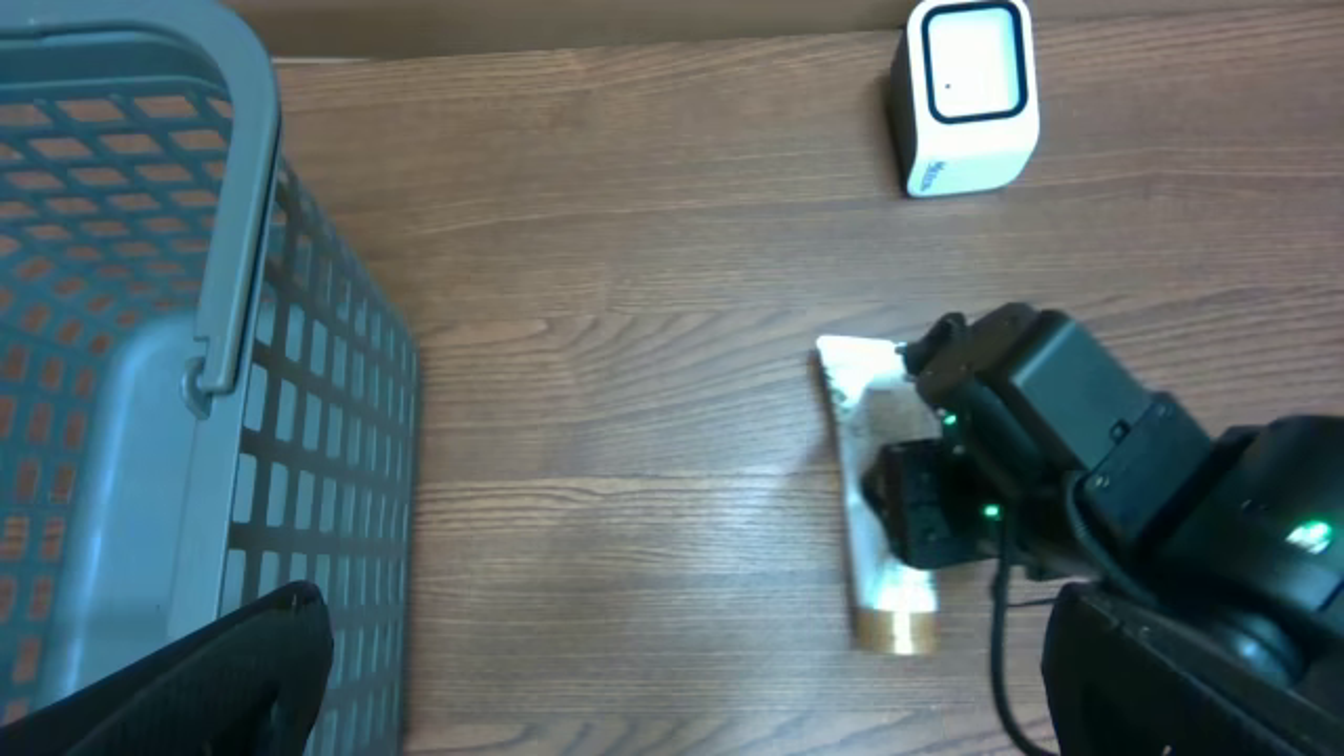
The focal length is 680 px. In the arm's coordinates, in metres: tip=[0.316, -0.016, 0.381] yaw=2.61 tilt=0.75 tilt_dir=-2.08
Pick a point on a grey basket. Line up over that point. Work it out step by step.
Grey basket: at (213, 374)
Going straight down, the gripper lands at: (682, 593)
Offset right in the picture ≈ -0.157 m
Offset up in the picture ≈ 0.070 m
Picture right, in the arm's axes = (cos(yaw), sin(yaw)) = (cos(2.61), sin(2.61)) = (-0.862, 0.507)
Picture up, in the arm's axes = (-sin(yaw), cos(yaw)) = (-0.507, -0.862)
Move = offset right × picture right + offset up × picture up = -0.157 × (-0.862, 0.507) + 0.070 × (-0.507, -0.862) = (0.100, -0.140) m
Goal = tip + move = (0.316, -0.016) + (0.100, -0.140) = (0.416, -0.156) m
Distance to move = √(0.100² + (-0.140)²) = 0.172 m
Lined up before moving (within 0.02 m)? 0.172 ≥ 0.02, so no
